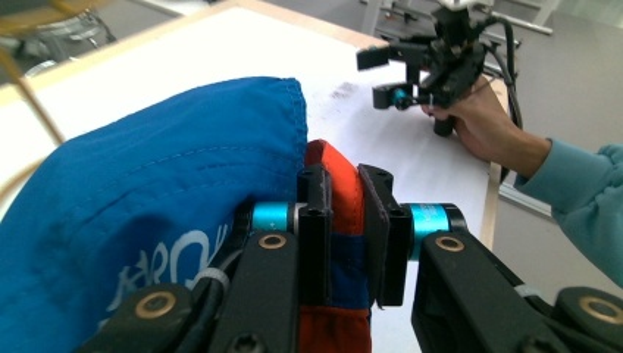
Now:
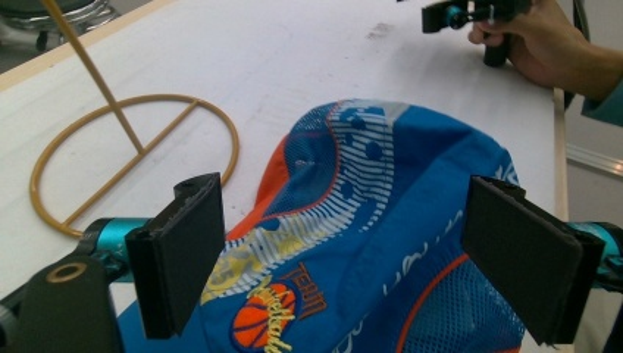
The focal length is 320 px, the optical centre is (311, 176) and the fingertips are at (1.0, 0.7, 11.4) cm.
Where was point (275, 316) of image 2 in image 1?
out of view
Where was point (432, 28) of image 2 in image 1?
[381, 105]
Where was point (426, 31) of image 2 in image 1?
[376, 107]
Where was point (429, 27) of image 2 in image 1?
[379, 104]
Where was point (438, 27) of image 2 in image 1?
[387, 104]
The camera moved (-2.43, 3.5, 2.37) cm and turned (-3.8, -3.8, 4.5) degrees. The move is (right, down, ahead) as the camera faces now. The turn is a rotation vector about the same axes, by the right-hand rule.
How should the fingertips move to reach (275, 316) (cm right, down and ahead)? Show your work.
Match in image 1: out of view, so can't triangulate
Depth ≈ 16.5 cm
Right of the camera = (x - centre x) × depth / focal length = (275 - 311) × 16.5 / 320 = -1.9 cm
Down from the camera = (y - centre y) × depth / focal length = (316 - 176) × 16.5 / 320 = 7.2 cm
Offset = (right, down, depth) - fingertips = (-1.9, 7.2, 16.5) - (1.0, 0.7, 11.4) = (-2.9, 6.5, 5.1) cm
Would closing now pinch that exact spot? no
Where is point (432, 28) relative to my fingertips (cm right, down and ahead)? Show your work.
Match in image 1: (381, 105)
Lens distortion: small
With the camera's turn undone = (381, 105) rotated by (3.8, 3.8, -4.5) degrees = (398, 75)
Parallax in y = 75 - 28 = 47 px
Pixels from centre = 75 - 176 = -101 px
Depth = (focal length × move down - pixels from centre × move ahead) / parallax = (320 × 3.5 - (-101) × 2.37) / 47 = (1120 - (-239.37)) / 47 = 1359.37 / 47 = 28.9 cm
Right of the camera ≈ 11.0 cm
Down from the camera ≈ -13.5 cm
Offset = (right, down, depth) - fingertips = (11.0, -13.5, 28.9) - (1.0, 0.7, 11.4) = (10.0, -14.2, 17.5) cm
Would closing now pinch that exact spot? no
